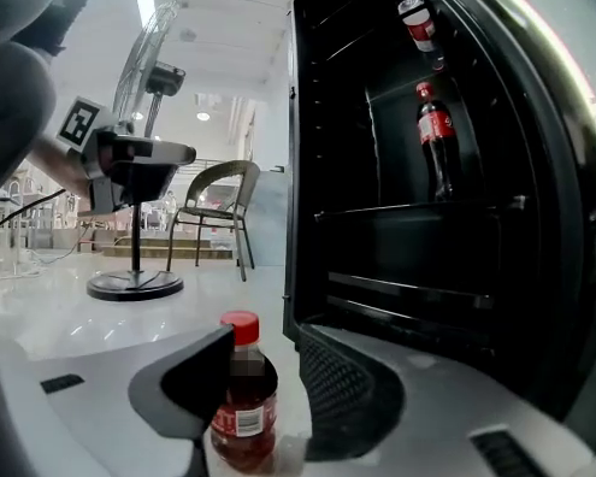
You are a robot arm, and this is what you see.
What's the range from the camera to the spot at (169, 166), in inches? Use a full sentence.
From the lens, the spot at (169, 166) is about 7.7 inches away.
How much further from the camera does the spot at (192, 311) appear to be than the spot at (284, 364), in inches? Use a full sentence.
The camera's distance to the spot at (192, 311) is greater than its distance to the spot at (284, 364) by 7.0 inches.
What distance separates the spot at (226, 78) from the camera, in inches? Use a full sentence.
The distance from the camera to the spot at (226, 78) is 96.8 inches.
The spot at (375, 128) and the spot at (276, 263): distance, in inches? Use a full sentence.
The distance separating the spot at (375, 128) and the spot at (276, 263) is roughly 50.3 inches.
